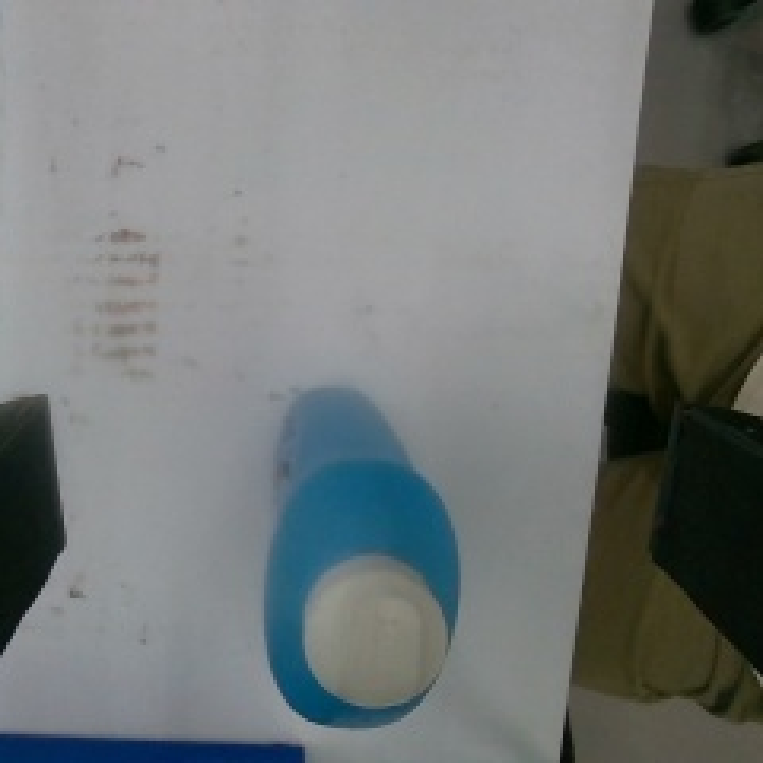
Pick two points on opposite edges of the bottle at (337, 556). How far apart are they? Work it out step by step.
Physical size ~ 4.9 cm
Edges: (271, 550), (458, 568)
Size in the image = sqrt((458 - 271)**2 + (568 - 550)**2) = 188 px
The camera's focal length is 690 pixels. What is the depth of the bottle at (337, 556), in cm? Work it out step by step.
Depth = focal length * physical size / size in the image = 690 * 4.9 / 188 = 18.0 cm
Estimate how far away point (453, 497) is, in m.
0.34
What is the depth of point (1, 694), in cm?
35.7
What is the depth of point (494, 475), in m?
0.34
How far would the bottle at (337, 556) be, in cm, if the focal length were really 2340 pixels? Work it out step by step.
Depth = focal length * physical size / size in the image = 2340 * 4.9 / 188 = 61.0 cm
